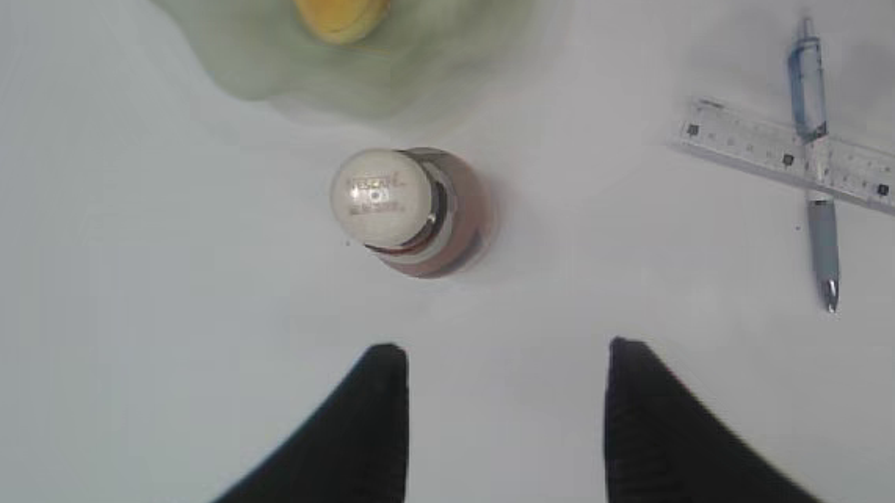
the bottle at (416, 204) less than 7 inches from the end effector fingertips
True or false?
true
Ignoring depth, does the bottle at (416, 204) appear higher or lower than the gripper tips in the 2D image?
higher
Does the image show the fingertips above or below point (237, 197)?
below
